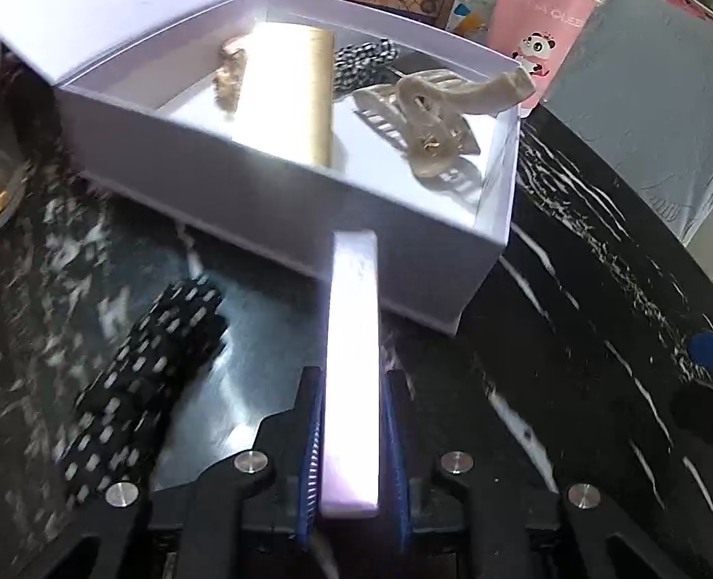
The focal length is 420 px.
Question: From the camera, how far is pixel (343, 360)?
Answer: 11.3 centimeters

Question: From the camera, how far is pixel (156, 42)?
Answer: 20.6 centimeters

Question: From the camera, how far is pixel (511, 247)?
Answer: 23.2 centimeters

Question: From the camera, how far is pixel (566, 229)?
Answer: 25.5 centimeters

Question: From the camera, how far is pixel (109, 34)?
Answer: 18.0 centimeters

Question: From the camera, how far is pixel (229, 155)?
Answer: 15.6 centimeters

